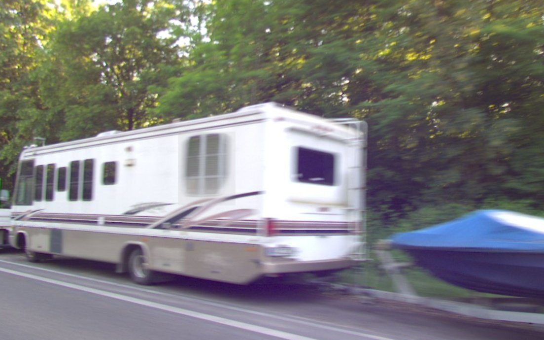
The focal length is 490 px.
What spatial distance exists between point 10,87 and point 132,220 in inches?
1291

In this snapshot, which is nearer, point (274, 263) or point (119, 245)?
point (274, 263)

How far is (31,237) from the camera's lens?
522 inches

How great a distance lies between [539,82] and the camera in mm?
15187

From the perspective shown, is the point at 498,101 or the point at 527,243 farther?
the point at 498,101

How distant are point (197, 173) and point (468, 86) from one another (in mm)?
8100

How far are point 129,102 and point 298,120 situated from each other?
22386 millimetres

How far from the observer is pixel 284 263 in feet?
24.7

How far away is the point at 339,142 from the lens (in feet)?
29.5

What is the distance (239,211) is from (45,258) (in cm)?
828

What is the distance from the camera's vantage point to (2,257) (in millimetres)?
15772

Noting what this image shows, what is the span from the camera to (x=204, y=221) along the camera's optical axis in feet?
27.6

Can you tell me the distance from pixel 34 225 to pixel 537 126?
1461cm

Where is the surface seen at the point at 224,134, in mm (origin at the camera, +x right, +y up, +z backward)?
(-781, 564, -8277)

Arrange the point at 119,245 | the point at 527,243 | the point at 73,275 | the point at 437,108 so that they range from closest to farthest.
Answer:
the point at 527,243
the point at 119,245
the point at 73,275
the point at 437,108

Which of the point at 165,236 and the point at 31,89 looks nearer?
the point at 165,236

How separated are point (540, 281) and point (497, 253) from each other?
51 centimetres

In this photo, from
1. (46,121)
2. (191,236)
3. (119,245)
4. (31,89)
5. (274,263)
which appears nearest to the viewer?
(274,263)

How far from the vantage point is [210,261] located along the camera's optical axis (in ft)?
26.9

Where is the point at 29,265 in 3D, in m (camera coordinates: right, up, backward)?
(-6.61, -2.54, -13.48)

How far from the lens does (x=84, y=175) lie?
38.0 feet

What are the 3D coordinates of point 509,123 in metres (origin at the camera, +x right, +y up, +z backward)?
(6.22, 1.17, -12.77)

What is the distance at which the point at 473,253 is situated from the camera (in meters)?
5.73
